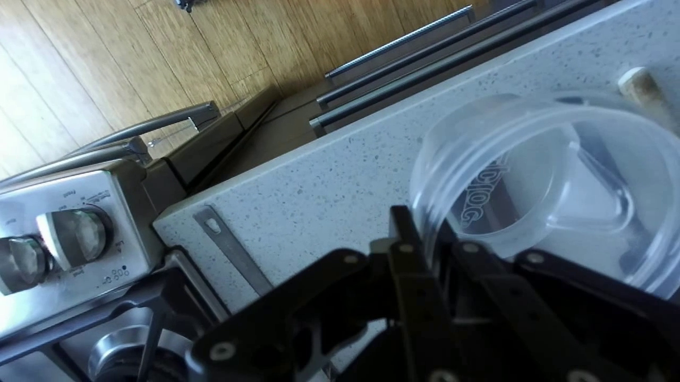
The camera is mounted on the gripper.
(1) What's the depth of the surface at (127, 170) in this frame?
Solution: ~15.1 in
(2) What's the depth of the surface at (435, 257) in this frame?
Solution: ~5.9 in
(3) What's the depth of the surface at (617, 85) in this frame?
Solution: ~13.1 in
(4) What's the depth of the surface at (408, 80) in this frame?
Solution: ~15.8 in
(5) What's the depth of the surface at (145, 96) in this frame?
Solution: ~48.0 in
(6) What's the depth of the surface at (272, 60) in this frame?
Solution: ~46.0 in
